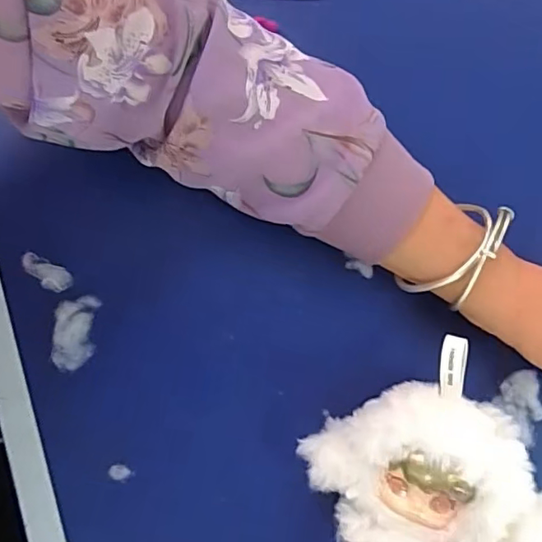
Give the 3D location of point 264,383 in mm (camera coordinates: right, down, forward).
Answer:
(-3, 68, 343)

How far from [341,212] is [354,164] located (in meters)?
0.03

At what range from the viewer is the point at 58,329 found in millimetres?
326

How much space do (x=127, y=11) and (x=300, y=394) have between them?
0.765 ft

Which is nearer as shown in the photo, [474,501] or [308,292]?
[474,501]

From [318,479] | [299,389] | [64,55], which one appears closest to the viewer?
[64,55]

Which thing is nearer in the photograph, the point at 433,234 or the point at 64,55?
the point at 64,55

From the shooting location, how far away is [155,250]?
0.35 metres

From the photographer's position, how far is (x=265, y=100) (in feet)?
0.93

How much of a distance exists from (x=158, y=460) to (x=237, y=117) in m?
0.20

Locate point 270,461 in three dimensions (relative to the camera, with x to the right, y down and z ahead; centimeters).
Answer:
(0.0, 11.3, 33.8)

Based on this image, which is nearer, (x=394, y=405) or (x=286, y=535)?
(x=394, y=405)

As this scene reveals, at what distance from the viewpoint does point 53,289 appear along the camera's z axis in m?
0.33

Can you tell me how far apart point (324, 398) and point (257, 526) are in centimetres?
8.1

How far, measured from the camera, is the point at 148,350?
13.64 inches

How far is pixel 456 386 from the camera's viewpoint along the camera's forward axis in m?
0.29

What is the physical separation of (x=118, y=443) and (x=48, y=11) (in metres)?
0.24

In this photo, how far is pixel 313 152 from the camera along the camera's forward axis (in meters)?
0.29

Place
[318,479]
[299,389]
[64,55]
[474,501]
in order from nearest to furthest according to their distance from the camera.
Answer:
[64,55]
[474,501]
[318,479]
[299,389]

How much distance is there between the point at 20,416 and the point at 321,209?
0.702 ft

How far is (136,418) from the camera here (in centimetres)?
34.2

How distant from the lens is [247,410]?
13.47 inches

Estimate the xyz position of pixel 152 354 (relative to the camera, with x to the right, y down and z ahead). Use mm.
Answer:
(-72, 51, 346)
